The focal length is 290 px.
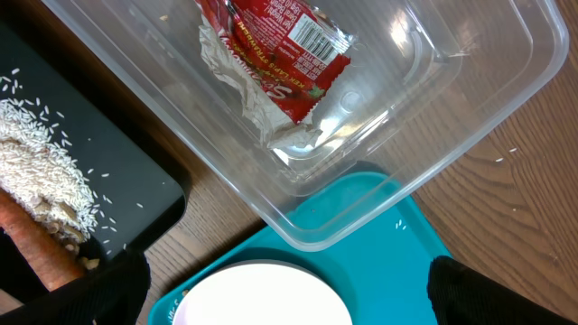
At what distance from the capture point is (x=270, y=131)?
0.234m

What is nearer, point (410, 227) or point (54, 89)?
point (54, 89)

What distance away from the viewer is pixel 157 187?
10.70 inches

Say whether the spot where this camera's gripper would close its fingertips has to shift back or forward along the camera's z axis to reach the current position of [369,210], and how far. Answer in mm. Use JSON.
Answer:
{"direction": "forward", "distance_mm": 81}

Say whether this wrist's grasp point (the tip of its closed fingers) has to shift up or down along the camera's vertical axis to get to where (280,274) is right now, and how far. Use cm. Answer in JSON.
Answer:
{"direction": "down", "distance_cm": 7.8}

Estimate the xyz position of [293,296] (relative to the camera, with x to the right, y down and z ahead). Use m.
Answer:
(0.003, 0.138, 0.304)

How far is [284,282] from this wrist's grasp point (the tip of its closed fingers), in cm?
22.0

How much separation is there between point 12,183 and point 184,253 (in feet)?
0.535

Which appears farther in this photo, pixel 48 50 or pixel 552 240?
pixel 552 240

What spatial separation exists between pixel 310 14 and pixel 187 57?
4.40 inches

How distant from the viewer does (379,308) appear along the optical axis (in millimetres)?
323

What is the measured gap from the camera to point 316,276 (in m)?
0.291

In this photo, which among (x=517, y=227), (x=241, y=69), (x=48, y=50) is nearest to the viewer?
(x=241, y=69)

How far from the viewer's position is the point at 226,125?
0.256 metres

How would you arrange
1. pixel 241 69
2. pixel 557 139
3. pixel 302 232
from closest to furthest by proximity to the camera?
pixel 302 232 → pixel 241 69 → pixel 557 139

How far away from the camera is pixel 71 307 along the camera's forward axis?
6.3 centimetres

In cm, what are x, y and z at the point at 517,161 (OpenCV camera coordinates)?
(21.9, -0.2, 28.0)

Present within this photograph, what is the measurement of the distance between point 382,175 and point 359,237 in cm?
6.9

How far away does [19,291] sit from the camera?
0.866 ft

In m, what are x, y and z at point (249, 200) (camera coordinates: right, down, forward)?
(-0.024, 0.022, 0.175)

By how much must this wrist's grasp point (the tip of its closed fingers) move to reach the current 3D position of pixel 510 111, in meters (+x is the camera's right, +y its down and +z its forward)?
(0.121, -0.062, 0.062)

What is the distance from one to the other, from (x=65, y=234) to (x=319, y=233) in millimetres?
250

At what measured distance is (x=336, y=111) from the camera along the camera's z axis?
0.257m

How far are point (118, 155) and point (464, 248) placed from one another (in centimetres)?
35.4

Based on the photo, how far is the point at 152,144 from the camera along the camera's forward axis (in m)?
0.261

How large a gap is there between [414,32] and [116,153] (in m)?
0.276

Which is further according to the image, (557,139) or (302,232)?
(557,139)
